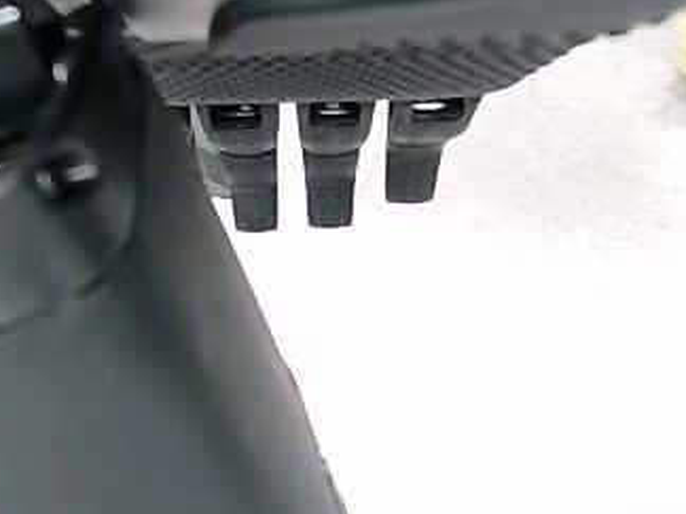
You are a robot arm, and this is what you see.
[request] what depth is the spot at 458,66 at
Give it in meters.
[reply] 0.087 m
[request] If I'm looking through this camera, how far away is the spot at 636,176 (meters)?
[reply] 0.496 m
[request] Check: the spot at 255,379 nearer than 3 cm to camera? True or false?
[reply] false
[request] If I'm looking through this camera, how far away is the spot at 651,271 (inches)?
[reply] 19.0 in
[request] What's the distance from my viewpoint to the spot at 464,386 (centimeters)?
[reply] 50.5 cm
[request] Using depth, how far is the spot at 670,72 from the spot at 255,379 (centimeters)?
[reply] 50.9 cm
